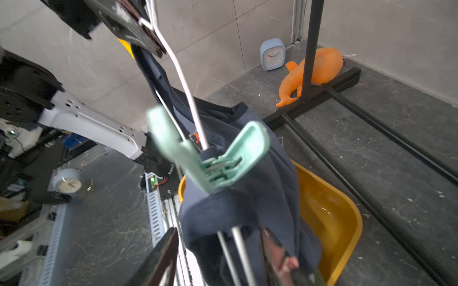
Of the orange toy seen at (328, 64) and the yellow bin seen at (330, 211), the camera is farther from the orange toy.
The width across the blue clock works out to 9.3 cm.
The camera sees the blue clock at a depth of 60.0 cm.
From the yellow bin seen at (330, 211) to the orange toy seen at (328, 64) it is 40.1 cm.
